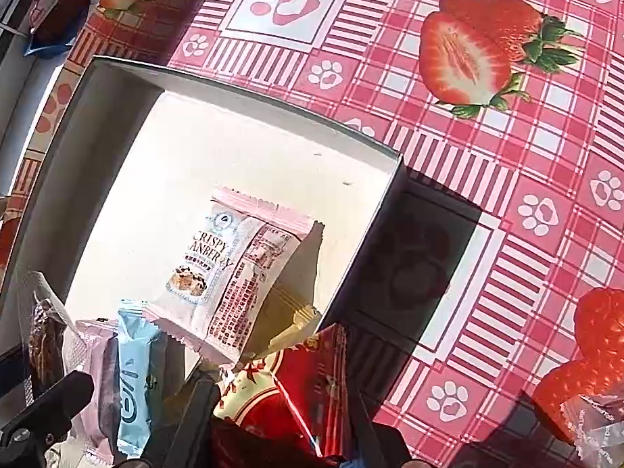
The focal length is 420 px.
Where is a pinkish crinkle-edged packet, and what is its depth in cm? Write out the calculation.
Pixel: (217, 287)
Opposite edges: (187, 343), (266, 201)
Size in the image = √((266 - 187)² + (343 - 201)²) = 162 px
Real size ≈ 8.2 cm
Depth = focal length · real size / size in the image = 420 · 8.2 / 162 = 21.3 cm
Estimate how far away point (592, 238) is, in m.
0.170
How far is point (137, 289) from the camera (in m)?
0.251
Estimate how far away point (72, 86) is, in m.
0.290
